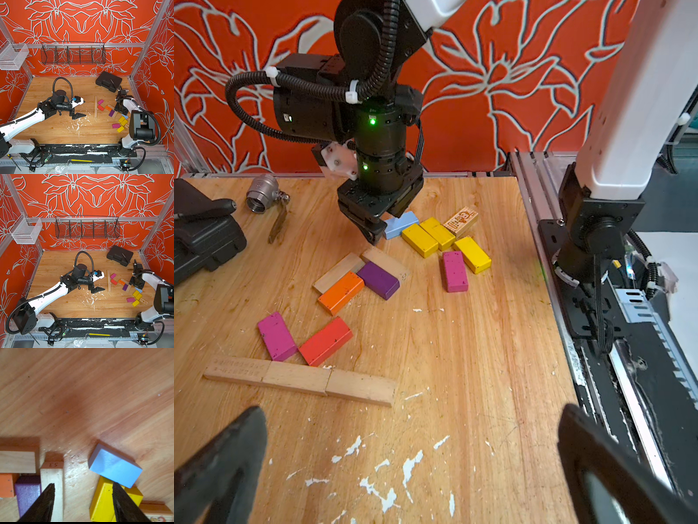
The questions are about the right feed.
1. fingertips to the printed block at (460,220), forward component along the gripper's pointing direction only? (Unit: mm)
Estimated 397 mm.
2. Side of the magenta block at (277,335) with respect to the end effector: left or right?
The magenta block at (277,335)? left.
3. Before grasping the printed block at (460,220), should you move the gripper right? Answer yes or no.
yes
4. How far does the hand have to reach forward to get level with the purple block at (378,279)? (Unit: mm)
The purple block at (378,279) is 299 mm ahead.
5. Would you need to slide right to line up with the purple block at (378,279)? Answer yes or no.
no
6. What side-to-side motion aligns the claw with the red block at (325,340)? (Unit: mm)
Approximately 107 mm to the left.
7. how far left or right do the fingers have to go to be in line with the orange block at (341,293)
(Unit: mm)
Estimate: 99 mm to the left.
